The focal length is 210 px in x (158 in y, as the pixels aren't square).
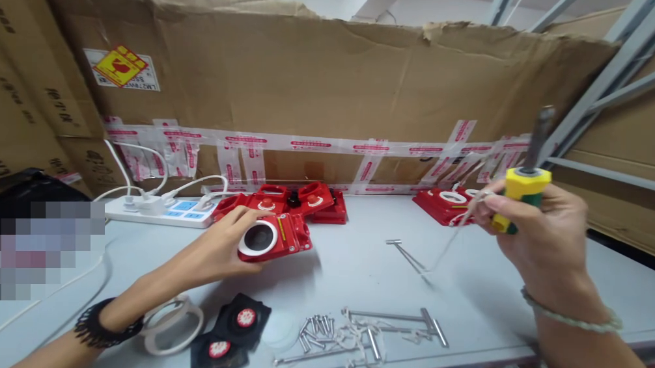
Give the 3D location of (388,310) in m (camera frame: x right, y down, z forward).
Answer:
(0.078, 0.215, 0.283)

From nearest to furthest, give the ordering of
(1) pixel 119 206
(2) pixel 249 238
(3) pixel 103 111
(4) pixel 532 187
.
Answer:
(4) pixel 532 187
(2) pixel 249 238
(3) pixel 103 111
(1) pixel 119 206

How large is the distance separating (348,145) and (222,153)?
0.27 m

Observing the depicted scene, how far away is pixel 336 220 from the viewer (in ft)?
1.44

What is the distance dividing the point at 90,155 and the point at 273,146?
1.236 feet

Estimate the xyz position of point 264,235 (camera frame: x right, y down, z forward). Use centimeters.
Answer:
(-8.2, 8.7, 26.7)

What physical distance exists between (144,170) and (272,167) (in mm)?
283

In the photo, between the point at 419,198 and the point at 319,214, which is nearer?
the point at 319,214

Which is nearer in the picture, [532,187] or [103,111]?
[532,187]

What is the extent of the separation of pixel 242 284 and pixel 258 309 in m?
0.05

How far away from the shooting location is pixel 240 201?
1.376ft

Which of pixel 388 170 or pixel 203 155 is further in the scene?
pixel 388 170

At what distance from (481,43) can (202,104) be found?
50.6 cm

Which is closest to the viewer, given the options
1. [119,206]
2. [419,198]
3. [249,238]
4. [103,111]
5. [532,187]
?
[532,187]

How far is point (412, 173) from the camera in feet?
1.77

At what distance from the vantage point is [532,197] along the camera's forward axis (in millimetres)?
160

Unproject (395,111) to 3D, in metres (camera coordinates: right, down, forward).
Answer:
(0.133, -0.190, 0.400)

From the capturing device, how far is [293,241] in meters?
0.27

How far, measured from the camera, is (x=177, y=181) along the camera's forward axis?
0.47m

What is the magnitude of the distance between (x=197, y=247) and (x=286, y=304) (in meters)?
0.15

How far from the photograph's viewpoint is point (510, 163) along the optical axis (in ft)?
1.88

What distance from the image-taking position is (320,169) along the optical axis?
0.49 meters

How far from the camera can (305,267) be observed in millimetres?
331
